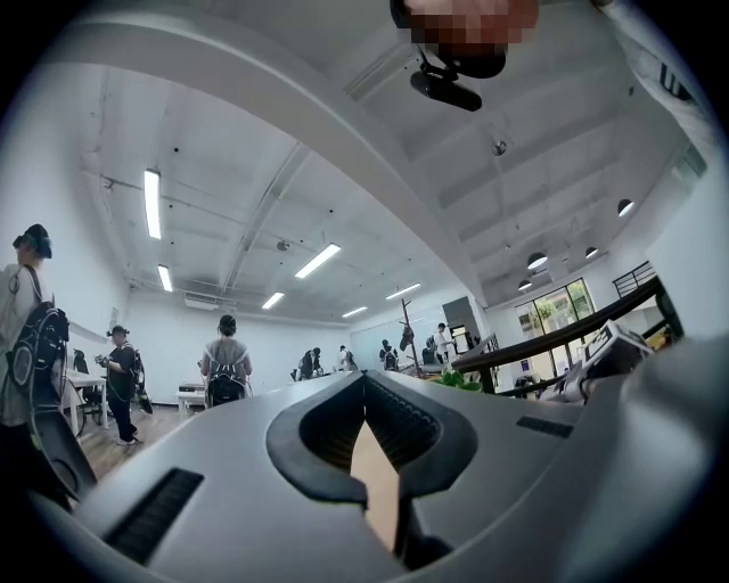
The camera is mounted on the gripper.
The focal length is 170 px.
In this photo, of the point at <288, 319> and the point at <473, 305>, the more distant one is the point at <288, 319>.
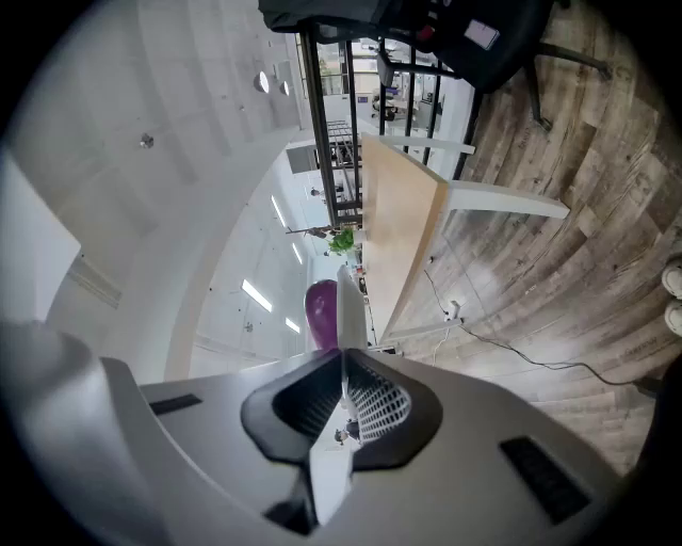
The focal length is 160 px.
In this photo, of the point at <230, 352> and the point at <307, 157>, the more distant one is the point at <307, 157>.
